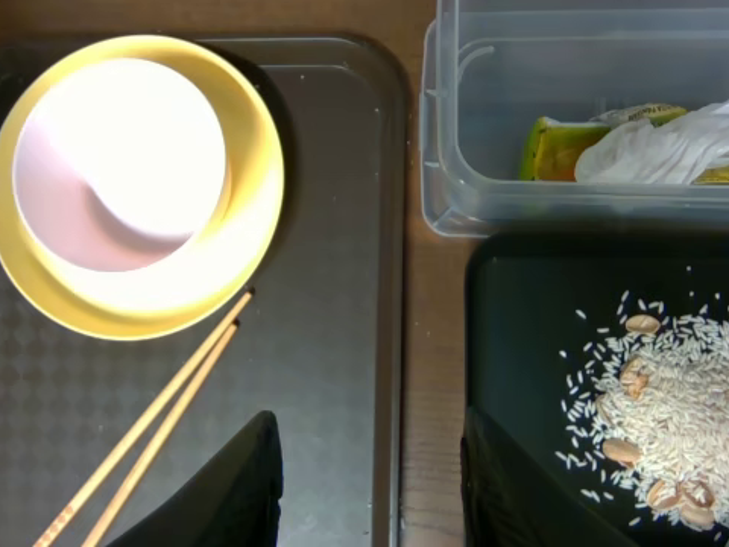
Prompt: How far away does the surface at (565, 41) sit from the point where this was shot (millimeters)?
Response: 303 millimeters

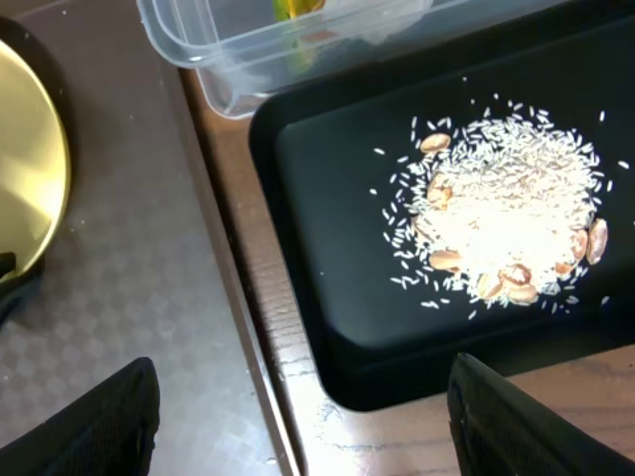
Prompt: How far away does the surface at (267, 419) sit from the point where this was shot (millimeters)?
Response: 289 millimeters

